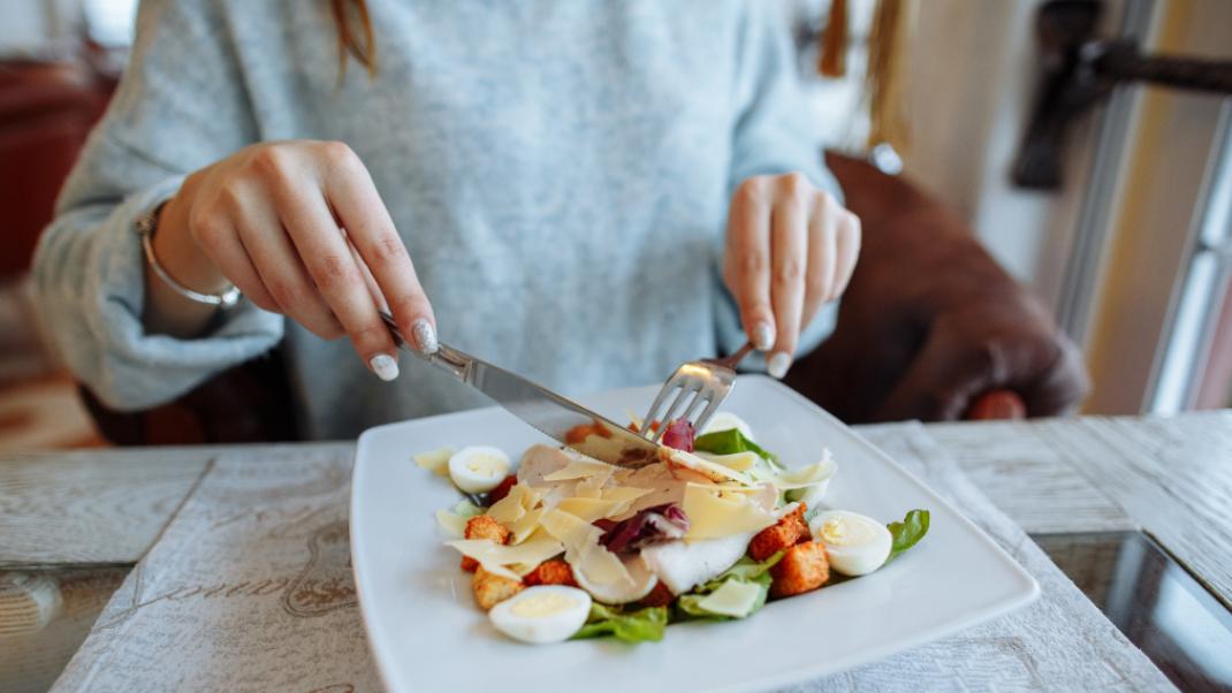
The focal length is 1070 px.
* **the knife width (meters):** 0.017
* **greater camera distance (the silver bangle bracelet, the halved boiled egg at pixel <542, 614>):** silver bangle bracelet
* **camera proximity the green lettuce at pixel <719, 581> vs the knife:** green lettuce
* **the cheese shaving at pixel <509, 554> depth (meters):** 0.407
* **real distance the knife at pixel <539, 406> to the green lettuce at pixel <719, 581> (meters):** 0.116
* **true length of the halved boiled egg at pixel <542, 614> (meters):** 0.034
